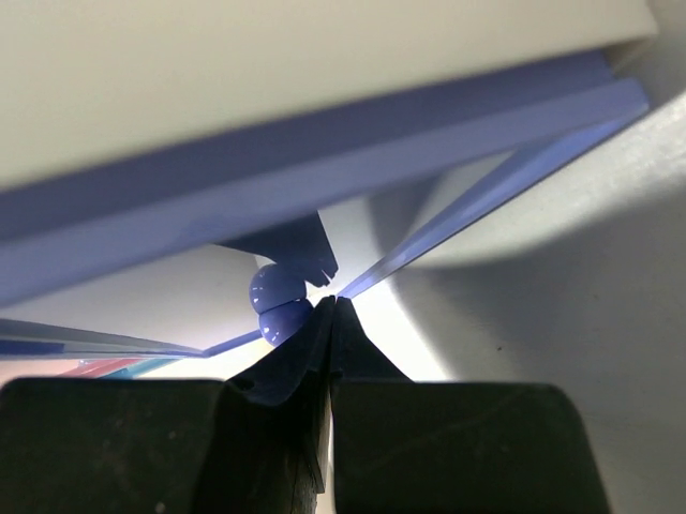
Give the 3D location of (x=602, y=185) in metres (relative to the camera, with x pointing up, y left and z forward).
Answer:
(0.010, -0.035, 0.059)

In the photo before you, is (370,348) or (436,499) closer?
(436,499)

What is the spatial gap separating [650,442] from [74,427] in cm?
7.8

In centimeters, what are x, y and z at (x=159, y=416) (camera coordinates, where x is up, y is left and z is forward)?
(-1.3, 1.5, 3.2)

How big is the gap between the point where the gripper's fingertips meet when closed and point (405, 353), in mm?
35

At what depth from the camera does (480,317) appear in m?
0.102

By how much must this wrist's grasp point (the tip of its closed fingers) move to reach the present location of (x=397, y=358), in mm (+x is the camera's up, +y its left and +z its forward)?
(-24, -24, 23)

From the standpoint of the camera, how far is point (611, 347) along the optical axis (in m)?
0.067

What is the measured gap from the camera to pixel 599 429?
0.075 meters

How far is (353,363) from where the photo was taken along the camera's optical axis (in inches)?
3.37

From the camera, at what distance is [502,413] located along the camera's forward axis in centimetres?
3.2

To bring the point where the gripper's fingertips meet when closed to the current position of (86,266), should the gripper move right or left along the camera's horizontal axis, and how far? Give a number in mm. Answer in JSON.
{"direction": "left", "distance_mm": 21}

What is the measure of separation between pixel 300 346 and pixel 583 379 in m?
0.058

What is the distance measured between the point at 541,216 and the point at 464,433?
0.051 meters

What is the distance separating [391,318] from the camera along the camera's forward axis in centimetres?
16.5

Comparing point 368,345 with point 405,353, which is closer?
point 368,345

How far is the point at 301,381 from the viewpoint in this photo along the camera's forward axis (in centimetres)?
7.5

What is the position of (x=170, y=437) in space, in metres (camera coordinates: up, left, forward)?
(-0.014, 0.014, 0.031)

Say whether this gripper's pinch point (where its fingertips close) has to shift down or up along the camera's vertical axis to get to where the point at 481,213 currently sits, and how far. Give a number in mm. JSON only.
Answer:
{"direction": "up", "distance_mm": 27}

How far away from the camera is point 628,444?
7.0cm

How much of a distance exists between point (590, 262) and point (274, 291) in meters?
0.098

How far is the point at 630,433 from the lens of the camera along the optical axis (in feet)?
0.224

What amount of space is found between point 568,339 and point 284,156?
6.2cm

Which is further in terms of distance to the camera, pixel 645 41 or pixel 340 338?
pixel 340 338

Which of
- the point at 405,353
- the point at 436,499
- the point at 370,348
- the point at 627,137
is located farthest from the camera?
the point at 405,353

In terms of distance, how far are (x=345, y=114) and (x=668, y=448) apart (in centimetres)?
6.8

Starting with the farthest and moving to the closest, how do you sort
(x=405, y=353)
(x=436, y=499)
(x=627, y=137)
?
1. (x=405, y=353)
2. (x=627, y=137)
3. (x=436, y=499)
